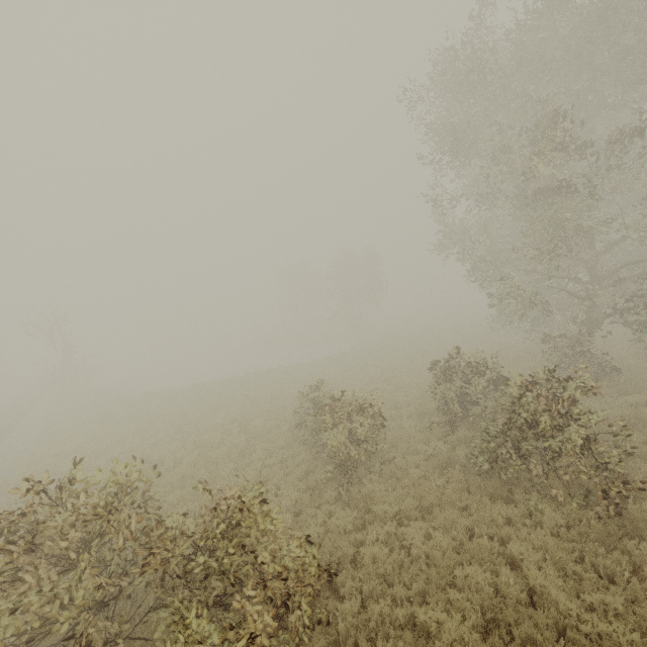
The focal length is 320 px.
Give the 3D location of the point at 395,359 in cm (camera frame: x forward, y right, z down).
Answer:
(2445, 546, 271)

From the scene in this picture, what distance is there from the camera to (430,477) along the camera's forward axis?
30.0 feet

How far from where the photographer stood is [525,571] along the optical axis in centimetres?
557

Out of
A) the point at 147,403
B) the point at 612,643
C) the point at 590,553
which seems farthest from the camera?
the point at 147,403

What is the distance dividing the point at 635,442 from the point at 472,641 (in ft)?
24.4

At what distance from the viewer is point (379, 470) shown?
975 centimetres

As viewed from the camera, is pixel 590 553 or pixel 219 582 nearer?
pixel 219 582

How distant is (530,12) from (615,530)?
62.8 feet

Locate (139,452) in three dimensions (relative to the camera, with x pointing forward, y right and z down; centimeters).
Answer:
(1354, -772, 539)

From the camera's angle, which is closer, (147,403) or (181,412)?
(181,412)

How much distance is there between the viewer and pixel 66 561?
5.32 m

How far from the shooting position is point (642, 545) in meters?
5.97

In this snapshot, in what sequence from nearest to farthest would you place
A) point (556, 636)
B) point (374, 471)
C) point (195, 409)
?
point (556, 636) < point (374, 471) < point (195, 409)

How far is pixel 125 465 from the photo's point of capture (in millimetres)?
5555

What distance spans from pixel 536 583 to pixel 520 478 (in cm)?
334

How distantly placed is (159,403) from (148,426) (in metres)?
5.86

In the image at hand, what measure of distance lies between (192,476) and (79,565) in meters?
6.98

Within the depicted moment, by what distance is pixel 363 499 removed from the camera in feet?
28.0

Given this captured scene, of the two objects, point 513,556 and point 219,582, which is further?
point 513,556

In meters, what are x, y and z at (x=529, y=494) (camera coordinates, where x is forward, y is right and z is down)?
(7.55, 4.80, 4.00)

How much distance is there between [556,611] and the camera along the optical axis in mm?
4945

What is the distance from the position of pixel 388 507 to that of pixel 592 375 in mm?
11306

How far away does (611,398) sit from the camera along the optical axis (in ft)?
39.3
